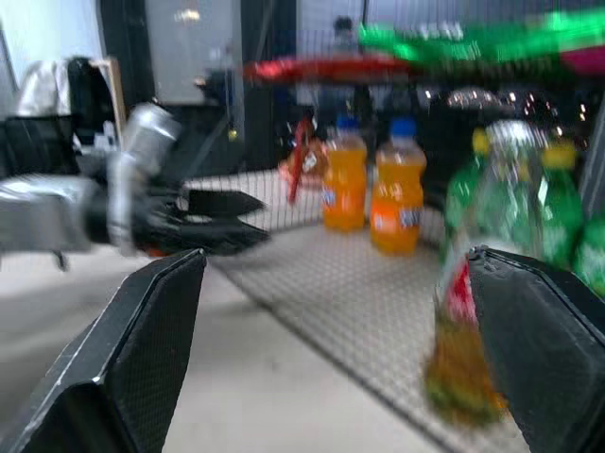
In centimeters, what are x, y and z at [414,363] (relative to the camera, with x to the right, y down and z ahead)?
(8.8, 10.6, 27.6)

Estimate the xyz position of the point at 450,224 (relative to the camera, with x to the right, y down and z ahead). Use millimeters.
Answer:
(150, 1, 362)

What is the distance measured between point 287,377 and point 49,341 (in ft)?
0.637

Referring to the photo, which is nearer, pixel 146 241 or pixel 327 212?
pixel 146 241

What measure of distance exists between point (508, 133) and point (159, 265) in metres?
0.181

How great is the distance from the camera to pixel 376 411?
237mm

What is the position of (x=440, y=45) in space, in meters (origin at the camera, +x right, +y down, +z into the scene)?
(0.086, -0.108, 0.223)

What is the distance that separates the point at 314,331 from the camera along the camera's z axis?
310 mm

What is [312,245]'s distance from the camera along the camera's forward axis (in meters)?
0.477

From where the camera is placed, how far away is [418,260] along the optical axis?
435mm

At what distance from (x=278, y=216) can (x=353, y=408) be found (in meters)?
0.367

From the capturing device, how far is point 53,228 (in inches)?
11.30

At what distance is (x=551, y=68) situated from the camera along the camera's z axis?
0.208 meters

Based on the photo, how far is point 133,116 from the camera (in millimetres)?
303

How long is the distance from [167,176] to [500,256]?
11.39 inches

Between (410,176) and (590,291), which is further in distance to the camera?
(410,176)

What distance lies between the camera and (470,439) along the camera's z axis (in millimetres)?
218

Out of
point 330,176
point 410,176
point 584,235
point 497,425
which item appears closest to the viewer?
point 497,425

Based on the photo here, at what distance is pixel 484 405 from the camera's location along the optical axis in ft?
0.695

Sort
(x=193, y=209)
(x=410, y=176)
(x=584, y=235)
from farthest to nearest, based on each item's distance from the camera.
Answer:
(x=410, y=176), (x=193, y=209), (x=584, y=235)

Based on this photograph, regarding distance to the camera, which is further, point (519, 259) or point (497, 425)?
point (497, 425)

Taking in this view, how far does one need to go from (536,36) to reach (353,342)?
0.235 metres

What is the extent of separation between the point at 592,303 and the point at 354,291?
1.022 ft
